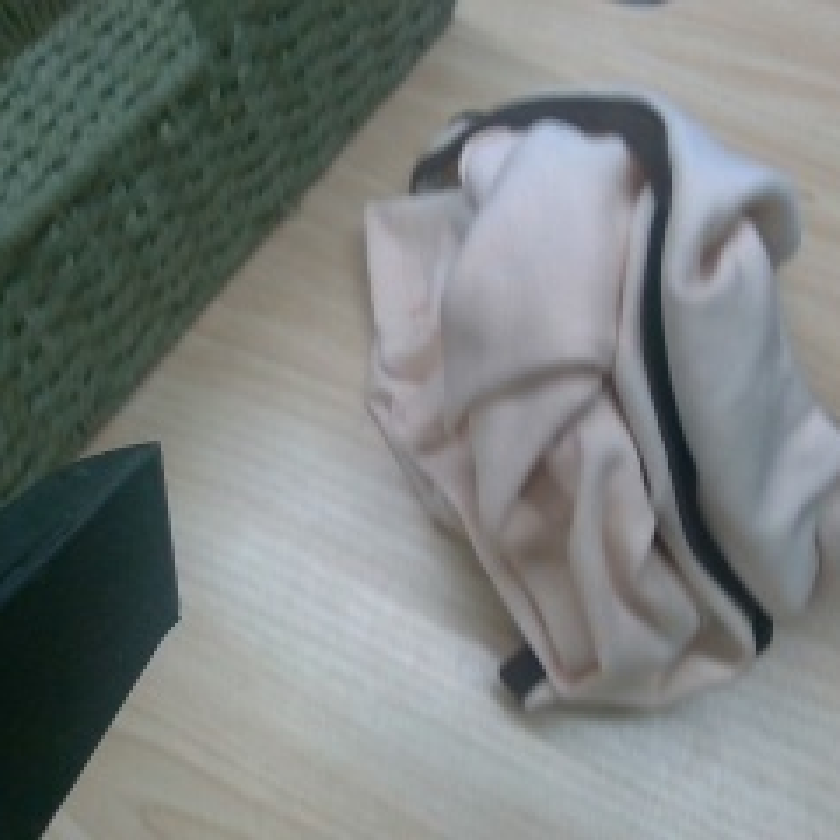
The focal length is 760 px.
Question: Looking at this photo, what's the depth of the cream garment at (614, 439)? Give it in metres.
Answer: Looks like 0.154 metres.

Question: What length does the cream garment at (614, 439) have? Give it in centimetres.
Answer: 16.4 centimetres, roughly.

